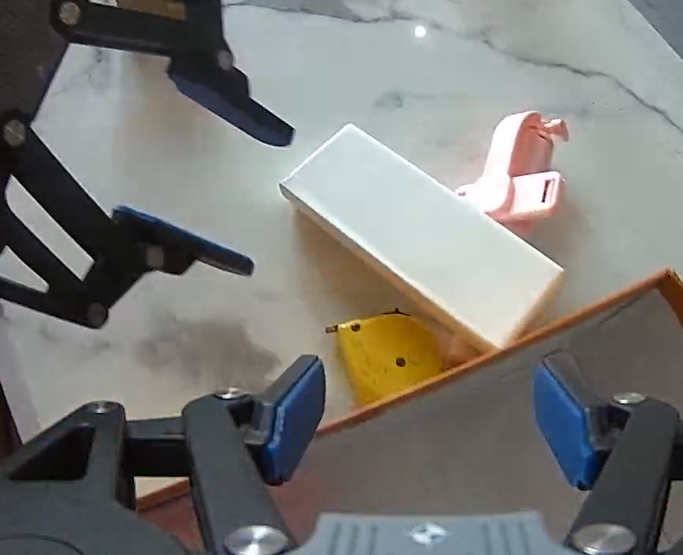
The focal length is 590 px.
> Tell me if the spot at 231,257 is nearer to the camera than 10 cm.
Nope.
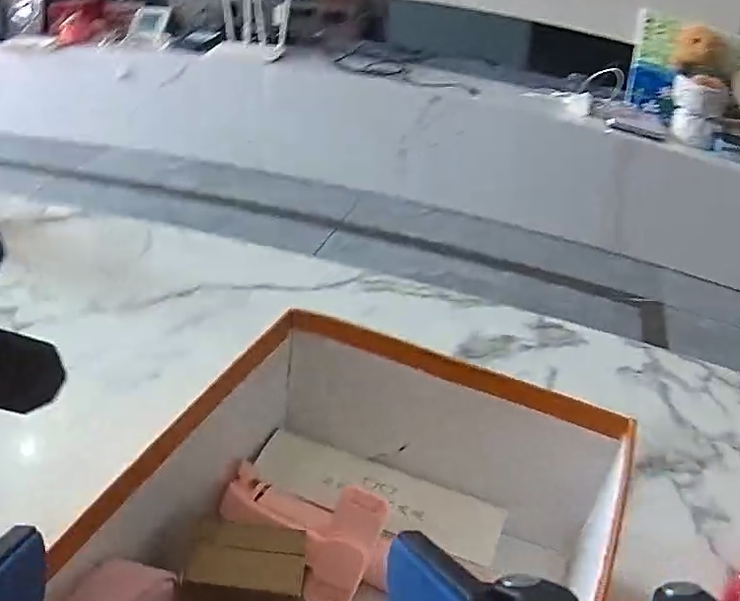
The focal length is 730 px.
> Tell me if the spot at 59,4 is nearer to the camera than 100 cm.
Nope.
